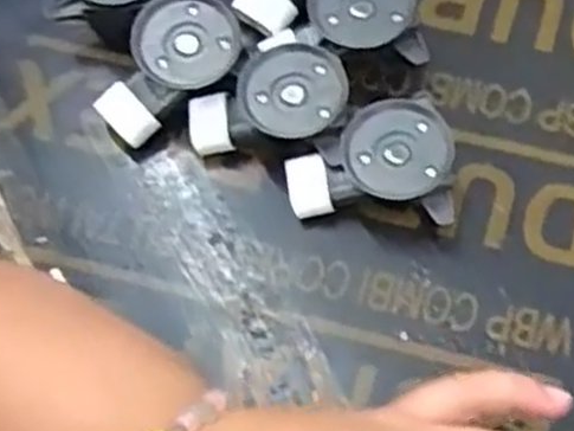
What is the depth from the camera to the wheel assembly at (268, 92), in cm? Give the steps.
Edges: (188, 107), (350, 84)
Physical size across the view ≈ 6.9 cm
Size in the image = √((350 - 188)² + (107 - 84)²) = 164 px
Focal length ≈ 890 px
Depth = focal length × physical size / size in the image = 890 × 6.9 / 164 = 37.4 cm
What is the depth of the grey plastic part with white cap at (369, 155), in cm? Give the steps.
Edges: (284, 162), (456, 162)
Physical size across the view ≈ 7.0 cm
Size in the image = 456 - 284 = 172 px
Depth = focal length × physical size / size in the image = 890 × 7.0 / 172 = 36.2 cm
